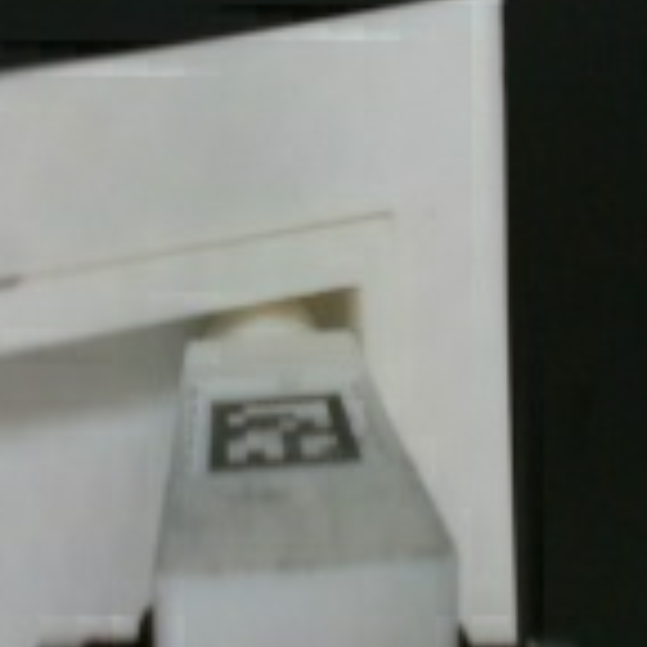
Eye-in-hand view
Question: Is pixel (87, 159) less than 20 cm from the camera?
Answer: yes

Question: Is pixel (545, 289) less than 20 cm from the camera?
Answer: yes

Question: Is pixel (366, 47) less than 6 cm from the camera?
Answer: no

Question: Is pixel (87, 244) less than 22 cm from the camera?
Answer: yes

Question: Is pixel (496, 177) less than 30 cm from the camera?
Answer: yes

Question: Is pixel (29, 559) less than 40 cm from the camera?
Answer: yes

